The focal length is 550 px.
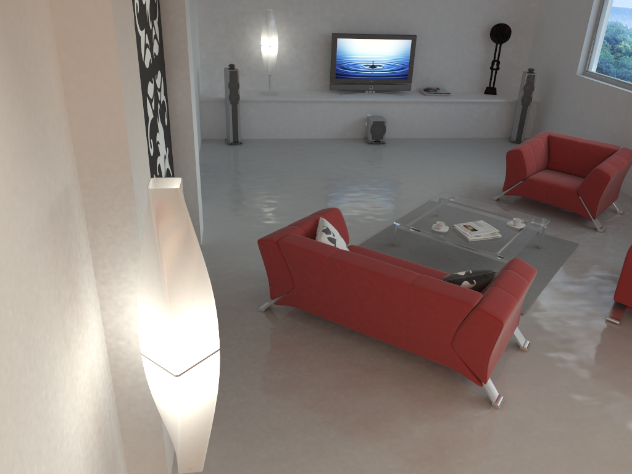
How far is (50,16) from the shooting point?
72.1 inches

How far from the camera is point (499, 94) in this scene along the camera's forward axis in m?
9.34

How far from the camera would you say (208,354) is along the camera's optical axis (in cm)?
220

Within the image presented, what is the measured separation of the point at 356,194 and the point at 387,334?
3216 mm

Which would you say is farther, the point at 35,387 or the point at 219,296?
the point at 219,296

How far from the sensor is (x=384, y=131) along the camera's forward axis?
338 inches

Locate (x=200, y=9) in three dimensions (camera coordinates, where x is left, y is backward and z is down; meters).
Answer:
(1.76, -8.36, -3.47)

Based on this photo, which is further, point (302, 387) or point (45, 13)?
point (302, 387)

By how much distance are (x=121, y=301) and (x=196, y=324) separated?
47cm

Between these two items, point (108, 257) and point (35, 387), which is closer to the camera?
point (35, 387)

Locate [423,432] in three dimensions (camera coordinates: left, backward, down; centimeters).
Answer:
(-64, -327, 117)

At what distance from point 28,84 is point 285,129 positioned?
7.22 meters

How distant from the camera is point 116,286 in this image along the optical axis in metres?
2.32

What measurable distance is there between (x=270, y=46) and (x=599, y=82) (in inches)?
185

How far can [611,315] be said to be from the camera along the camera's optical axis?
441cm

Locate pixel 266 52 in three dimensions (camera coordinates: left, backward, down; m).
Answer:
(0.75, -8.39, -2.83)

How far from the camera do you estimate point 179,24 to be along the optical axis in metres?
4.47

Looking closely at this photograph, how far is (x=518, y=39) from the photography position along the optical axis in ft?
30.1

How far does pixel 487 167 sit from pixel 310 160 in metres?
2.52

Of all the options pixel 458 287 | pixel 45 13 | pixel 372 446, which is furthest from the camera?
pixel 458 287

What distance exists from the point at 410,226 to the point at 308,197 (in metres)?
1.71

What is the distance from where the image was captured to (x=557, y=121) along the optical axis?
8.54m

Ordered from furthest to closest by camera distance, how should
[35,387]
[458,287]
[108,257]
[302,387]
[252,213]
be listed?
[252,213] → [302,387] → [458,287] → [108,257] → [35,387]
